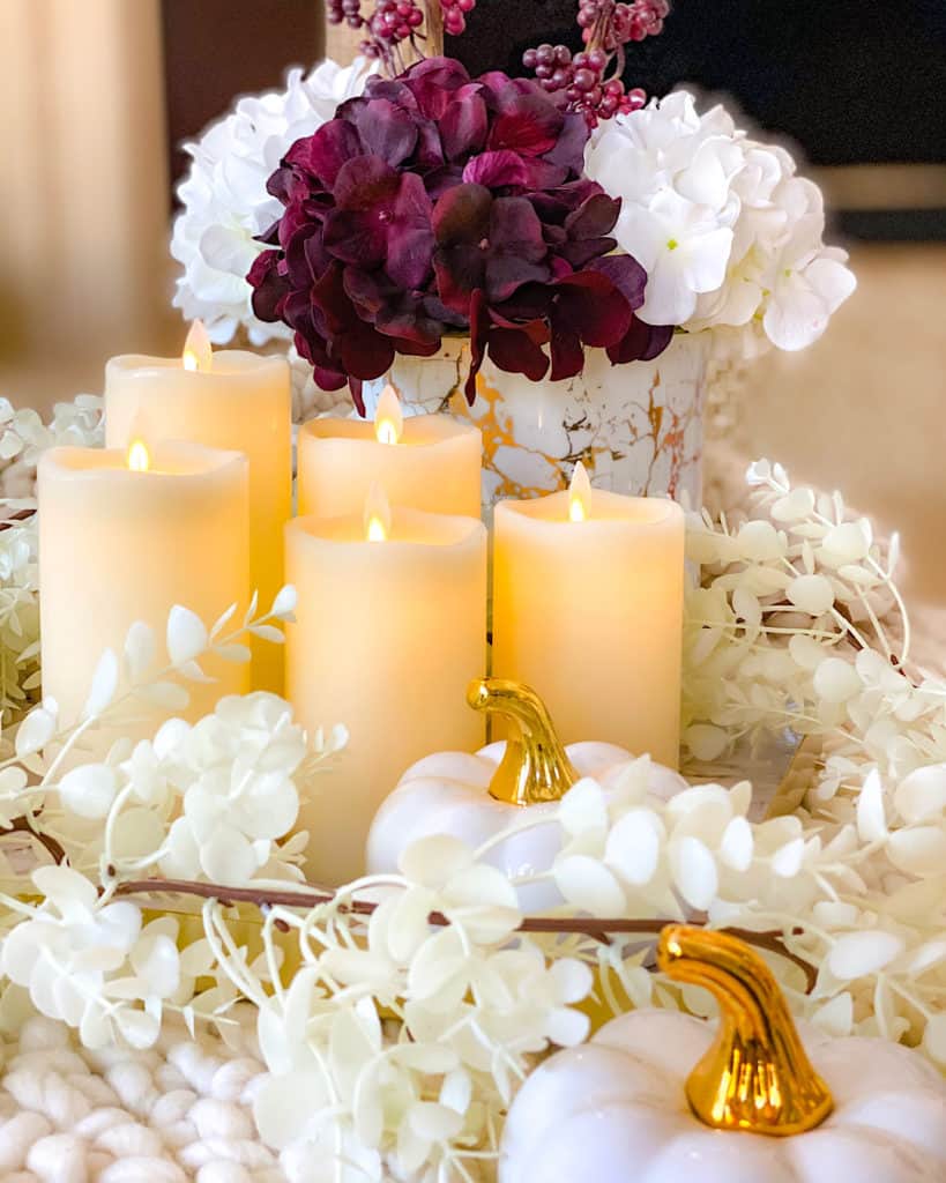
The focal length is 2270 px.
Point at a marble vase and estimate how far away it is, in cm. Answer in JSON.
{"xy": [575, 419], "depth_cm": 102.6}
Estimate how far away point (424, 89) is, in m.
0.959
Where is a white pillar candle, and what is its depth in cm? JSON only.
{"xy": [382, 657], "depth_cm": 86.2}
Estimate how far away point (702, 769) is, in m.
0.991
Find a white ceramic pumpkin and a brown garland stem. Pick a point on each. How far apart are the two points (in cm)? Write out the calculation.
White ceramic pumpkin: at (501, 791), depth ≈ 80.6 cm
Brown garland stem: at (437, 917), depth ≈ 73.6 cm
Gap across the image ≈ 4.1 cm
Depth gap = 80.6 - 73.6 = 7.0 cm
Distance = √(gap across the image² + depth gap²) = √(4.1² + 7.0²) = 8.1 cm
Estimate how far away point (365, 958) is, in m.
0.693
